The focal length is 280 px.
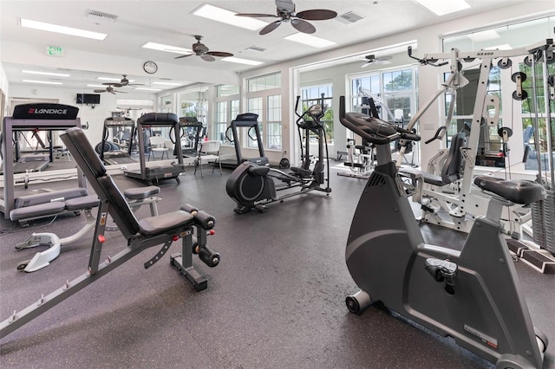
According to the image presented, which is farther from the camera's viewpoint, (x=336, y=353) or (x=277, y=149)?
(x=277, y=149)

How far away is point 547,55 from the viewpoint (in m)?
2.52

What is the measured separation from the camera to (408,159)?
9078 mm

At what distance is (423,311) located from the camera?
4.98 feet

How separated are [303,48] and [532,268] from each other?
6638mm

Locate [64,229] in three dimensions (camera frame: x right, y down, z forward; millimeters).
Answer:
(-2530, 541, 3359)

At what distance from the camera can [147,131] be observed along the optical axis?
8.20m

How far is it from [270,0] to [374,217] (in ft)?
13.8

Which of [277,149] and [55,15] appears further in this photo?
[277,149]

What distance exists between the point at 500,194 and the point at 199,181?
598 centimetres

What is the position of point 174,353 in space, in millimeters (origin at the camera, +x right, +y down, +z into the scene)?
(-537, 886, 1478)

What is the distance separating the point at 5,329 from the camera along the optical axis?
1525 mm

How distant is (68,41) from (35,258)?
588 centimetres

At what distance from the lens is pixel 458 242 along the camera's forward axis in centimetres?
282

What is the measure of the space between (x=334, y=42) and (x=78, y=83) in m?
6.48

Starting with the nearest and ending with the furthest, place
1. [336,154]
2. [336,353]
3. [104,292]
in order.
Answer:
[336,353]
[104,292]
[336,154]

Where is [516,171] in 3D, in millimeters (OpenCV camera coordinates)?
(4091, -230, 4840)

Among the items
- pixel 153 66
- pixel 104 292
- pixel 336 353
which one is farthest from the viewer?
pixel 153 66

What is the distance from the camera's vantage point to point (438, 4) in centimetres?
470

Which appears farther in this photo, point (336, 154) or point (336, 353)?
point (336, 154)

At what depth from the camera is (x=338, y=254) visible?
265 cm

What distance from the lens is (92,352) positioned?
1487 millimetres

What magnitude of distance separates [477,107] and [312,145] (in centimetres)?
858
